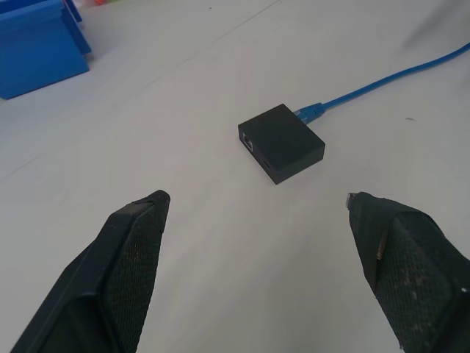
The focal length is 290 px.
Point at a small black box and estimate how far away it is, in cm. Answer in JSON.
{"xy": [280, 141], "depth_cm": 23.3}
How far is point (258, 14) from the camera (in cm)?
40.3
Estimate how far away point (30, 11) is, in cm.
30.3
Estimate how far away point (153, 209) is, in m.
0.085
